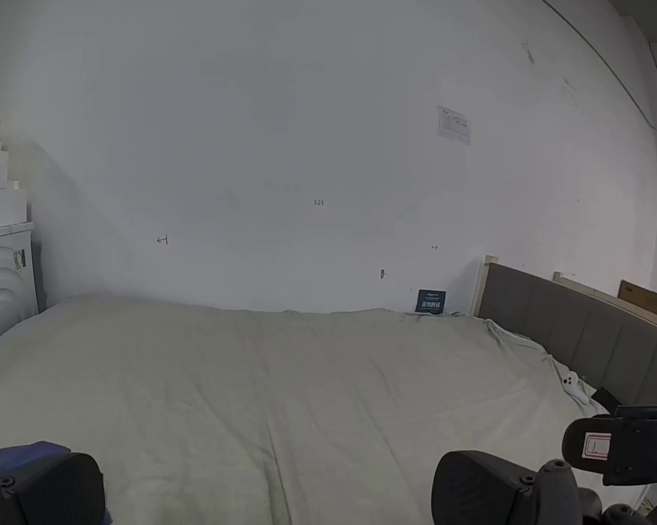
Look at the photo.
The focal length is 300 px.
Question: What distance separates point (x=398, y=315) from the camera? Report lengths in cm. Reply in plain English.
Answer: In camera coordinates, point (x=398, y=315) has a depth of 133.5 centimeters.

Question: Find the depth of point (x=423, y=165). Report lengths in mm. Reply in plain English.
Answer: From the viewpoint of this photo, point (x=423, y=165) is 1384 millimeters away.

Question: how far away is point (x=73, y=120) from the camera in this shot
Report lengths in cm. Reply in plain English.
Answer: The camera sees point (x=73, y=120) at a depth of 90.1 centimeters.

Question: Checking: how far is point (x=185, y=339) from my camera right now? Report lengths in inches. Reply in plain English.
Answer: The depth of point (x=185, y=339) is 30.9 inches.

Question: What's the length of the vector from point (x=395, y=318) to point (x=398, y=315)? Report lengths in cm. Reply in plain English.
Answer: As the crow flies, point (x=395, y=318) to point (x=398, y=315) is 4.5 centimeters.

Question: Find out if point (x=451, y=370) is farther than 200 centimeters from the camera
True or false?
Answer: False.

